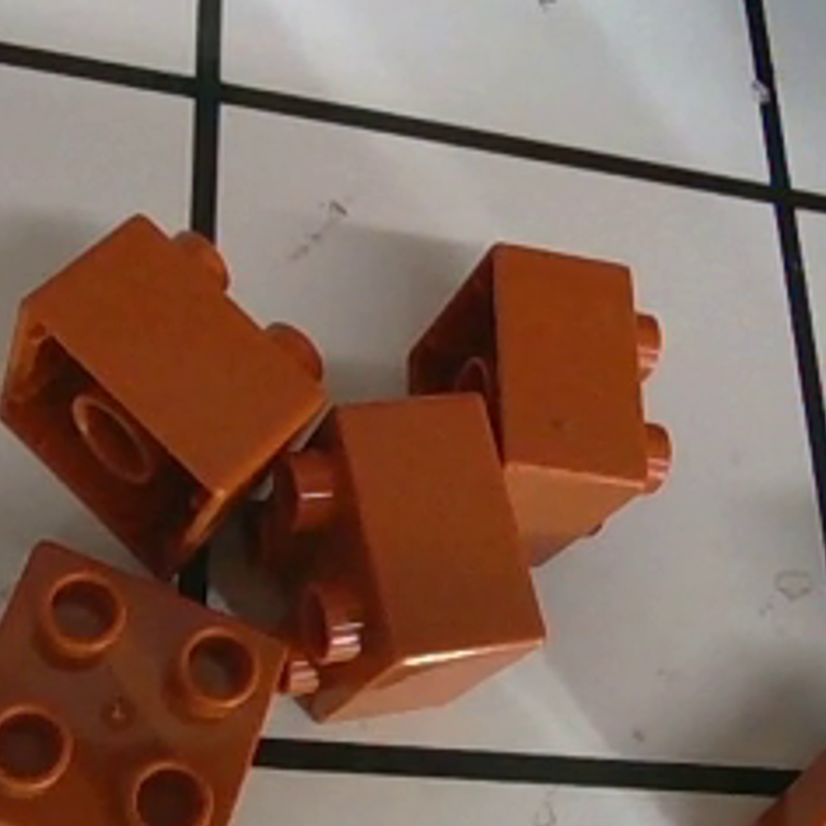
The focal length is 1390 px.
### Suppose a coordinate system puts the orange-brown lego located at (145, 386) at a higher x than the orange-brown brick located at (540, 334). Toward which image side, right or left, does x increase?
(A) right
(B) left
(B)

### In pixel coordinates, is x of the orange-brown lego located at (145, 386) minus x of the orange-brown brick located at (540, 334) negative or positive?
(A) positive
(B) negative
(B)

